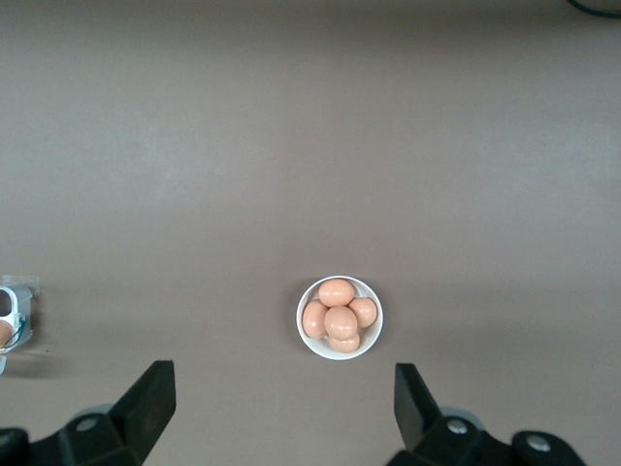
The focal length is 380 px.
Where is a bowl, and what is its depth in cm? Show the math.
Position in the image: (320, 347)
Opposite edges: (296, 317), (382, 317)
Apparent size = 382 - 296 = 86 px
Actual size ≈ 12.3 cm
Depth = focal length × actual size / apparent size = 380 × 12.3 / 86 = 54.3 cm
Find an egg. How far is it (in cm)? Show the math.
Position in the image: (337, 290)
Opposite edges: (318, 294), (353, 290)
Apparent size = √((353 - 318)² + (294 - 290)²) = 35 px
Actual size ≈ 4.9 cm
Depth = focal length × actual size / apparent size = 380 × 4.9 / 35 = 53.2 cm
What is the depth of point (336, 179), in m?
0.548
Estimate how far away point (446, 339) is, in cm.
56.0
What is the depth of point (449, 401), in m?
0.565
